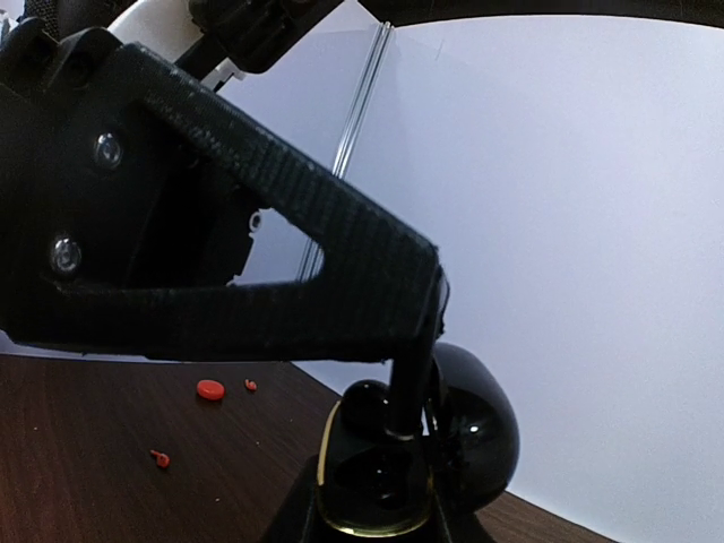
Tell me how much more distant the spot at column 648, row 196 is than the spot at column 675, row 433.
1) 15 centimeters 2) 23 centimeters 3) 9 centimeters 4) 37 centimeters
3
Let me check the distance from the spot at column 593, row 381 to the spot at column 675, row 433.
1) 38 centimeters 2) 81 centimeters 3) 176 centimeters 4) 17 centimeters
4
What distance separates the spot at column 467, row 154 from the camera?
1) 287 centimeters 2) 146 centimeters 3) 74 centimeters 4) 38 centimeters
3
